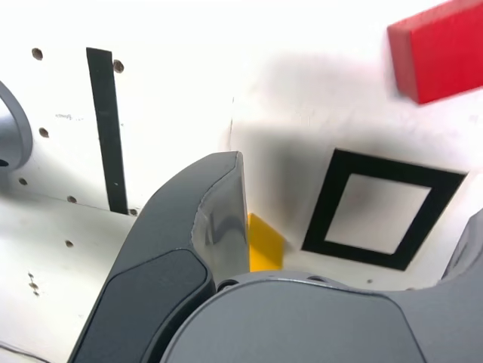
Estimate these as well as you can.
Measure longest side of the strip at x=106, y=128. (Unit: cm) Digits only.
14.8
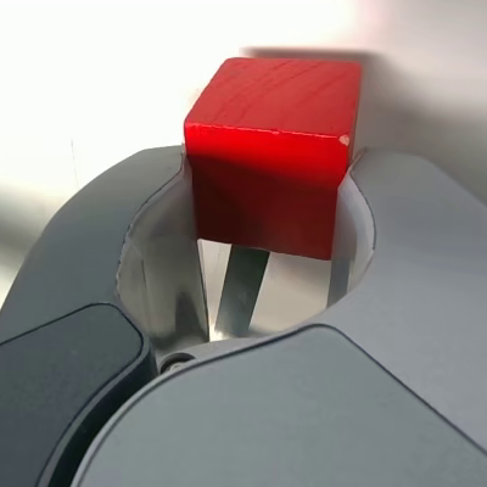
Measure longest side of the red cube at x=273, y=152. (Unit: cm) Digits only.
5.2
